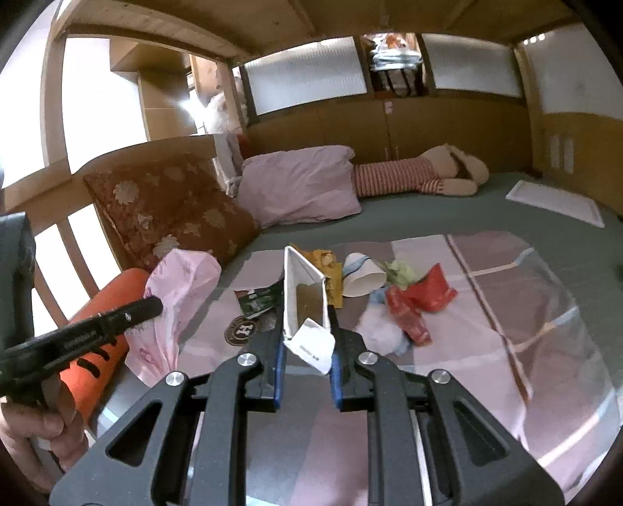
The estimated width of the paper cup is 9 centimetres.
